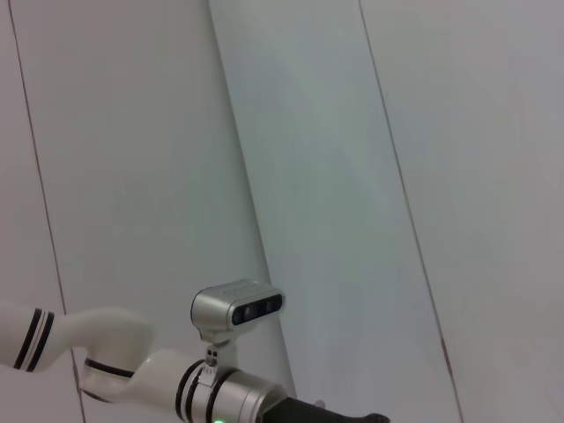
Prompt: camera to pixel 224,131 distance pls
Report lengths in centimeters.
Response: 100.8 cm, roughly.

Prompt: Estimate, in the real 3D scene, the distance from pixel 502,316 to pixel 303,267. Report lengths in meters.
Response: The distance is about 0.353 m.

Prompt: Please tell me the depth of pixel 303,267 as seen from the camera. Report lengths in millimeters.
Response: Looks like 919 mm.

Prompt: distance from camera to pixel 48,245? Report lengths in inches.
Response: Close to 33.7 in.

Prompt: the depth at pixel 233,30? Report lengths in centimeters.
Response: 97.5 cm from the camera.

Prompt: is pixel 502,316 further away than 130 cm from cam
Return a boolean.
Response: False

